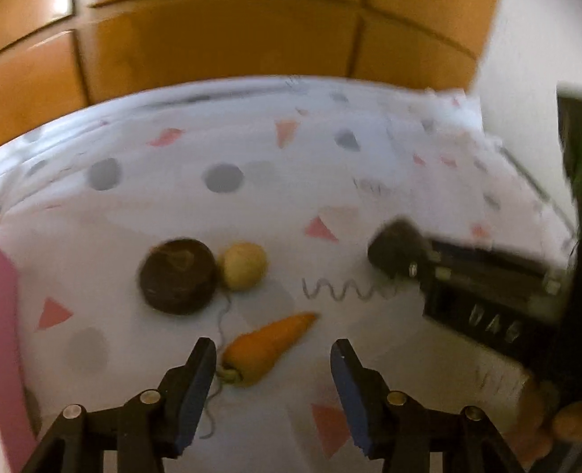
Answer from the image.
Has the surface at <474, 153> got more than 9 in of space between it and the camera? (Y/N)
Y
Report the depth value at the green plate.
I can't find the green plate in this picture.
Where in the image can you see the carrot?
<268, 347>
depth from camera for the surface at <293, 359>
4.8 in
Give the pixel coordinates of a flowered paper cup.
I can't find the flowered paper cup in this picture.
